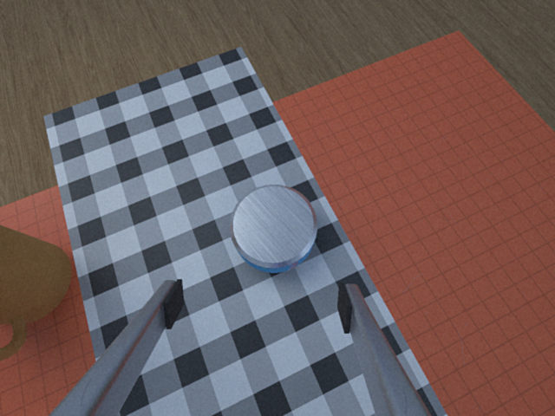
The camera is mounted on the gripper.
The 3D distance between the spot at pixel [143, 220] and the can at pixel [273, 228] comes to 15 cm.
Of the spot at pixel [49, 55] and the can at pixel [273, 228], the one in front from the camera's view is the can at pixel [273, 228].
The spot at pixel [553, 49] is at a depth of 164 cm.
